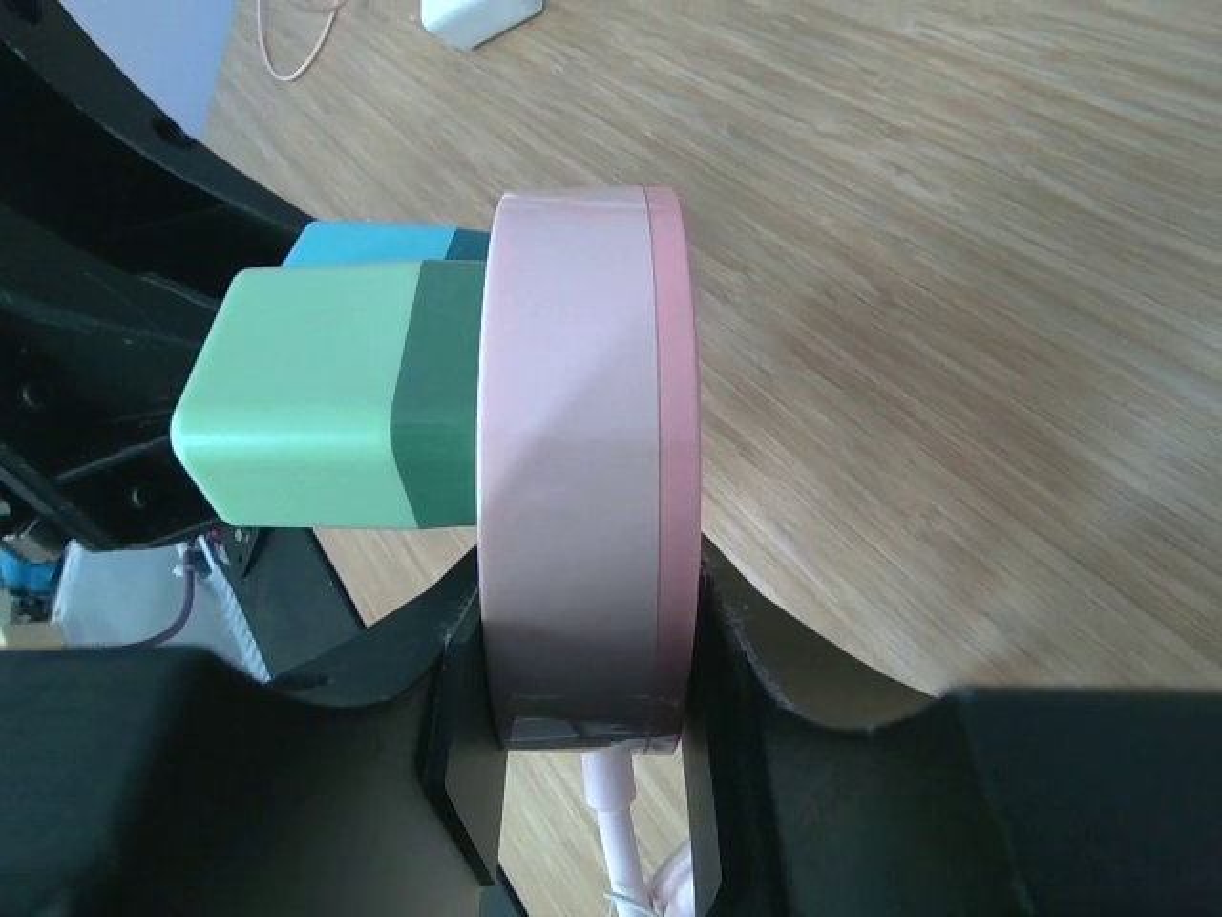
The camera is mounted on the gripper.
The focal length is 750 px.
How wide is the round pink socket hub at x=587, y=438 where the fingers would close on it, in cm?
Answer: 2.7 centimetres.
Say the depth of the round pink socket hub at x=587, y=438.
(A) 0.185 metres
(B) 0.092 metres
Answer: (B) 0.092 metres
